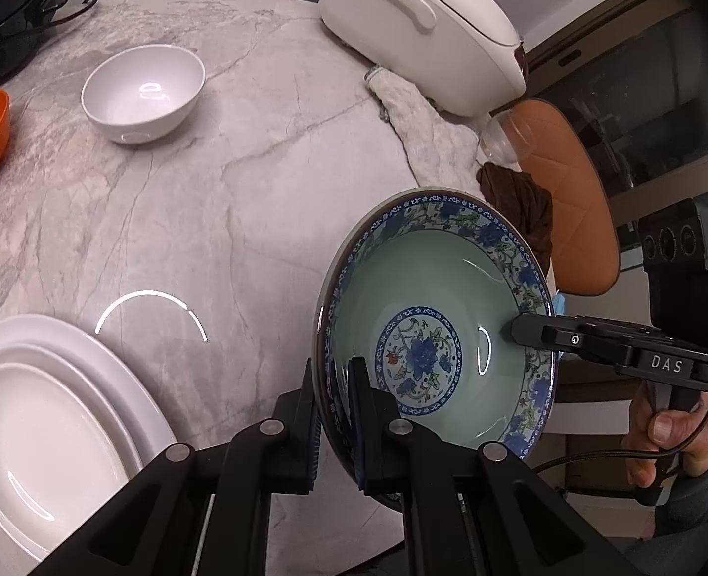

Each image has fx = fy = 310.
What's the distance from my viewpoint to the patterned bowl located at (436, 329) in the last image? 16.3 centimetres
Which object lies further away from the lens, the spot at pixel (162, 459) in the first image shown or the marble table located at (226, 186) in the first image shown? the marble table located at (226, 186) in the first image shown
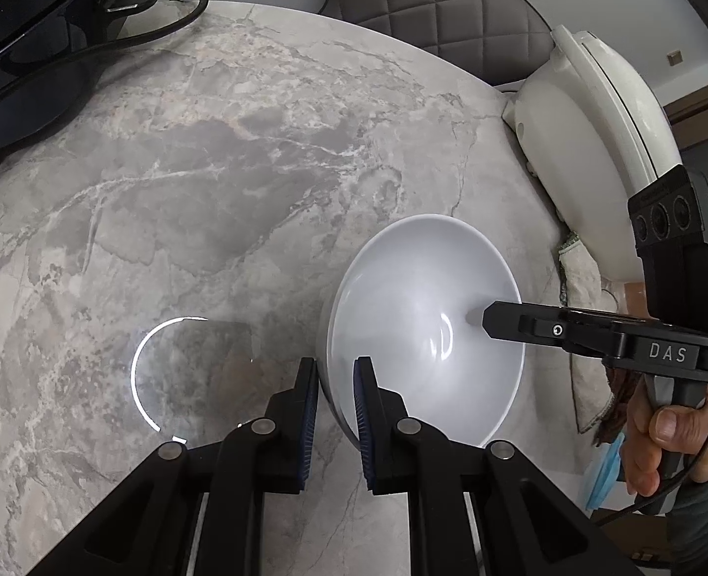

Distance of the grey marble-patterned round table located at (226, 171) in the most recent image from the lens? 16.6 centimetres
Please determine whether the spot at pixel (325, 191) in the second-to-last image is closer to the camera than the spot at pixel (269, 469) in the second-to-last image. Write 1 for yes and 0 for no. 0
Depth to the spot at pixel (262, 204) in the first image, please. 25.8 centimetres
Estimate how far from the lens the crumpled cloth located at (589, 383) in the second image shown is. 29.0 centimetres
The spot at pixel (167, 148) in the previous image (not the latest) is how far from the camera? 22.1 centimetres
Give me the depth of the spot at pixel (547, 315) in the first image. 14.8 centimetres
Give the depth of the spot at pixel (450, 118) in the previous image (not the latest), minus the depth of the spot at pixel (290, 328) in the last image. 25.7 centimetres
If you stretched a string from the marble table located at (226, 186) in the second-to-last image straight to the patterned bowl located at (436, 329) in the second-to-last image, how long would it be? 21.0 centimetres
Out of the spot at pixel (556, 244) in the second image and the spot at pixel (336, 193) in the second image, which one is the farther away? the spot at pixel (556, 244) in the second image
